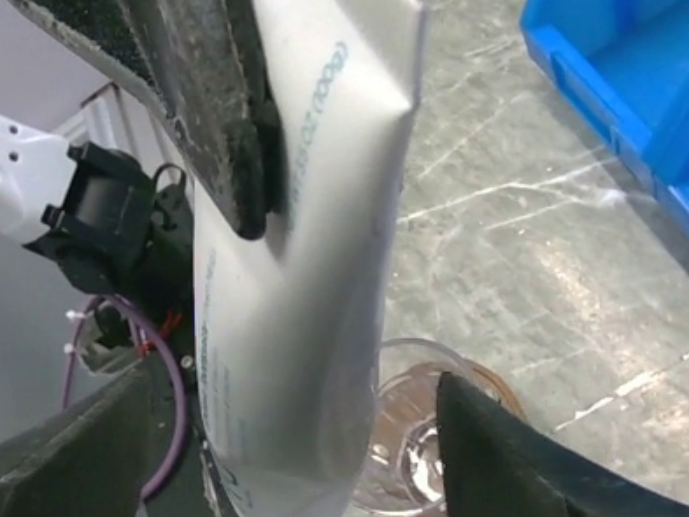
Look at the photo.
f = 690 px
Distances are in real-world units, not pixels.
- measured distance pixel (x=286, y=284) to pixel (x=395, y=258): 43 cm.
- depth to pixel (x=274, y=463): 11 cm.
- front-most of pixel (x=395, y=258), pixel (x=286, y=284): Pixel (x=286, y=284).
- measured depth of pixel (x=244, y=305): 8 cm.
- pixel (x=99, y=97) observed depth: 75 cm.
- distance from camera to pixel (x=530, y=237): 46 cm.
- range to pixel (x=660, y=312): 40 cm.
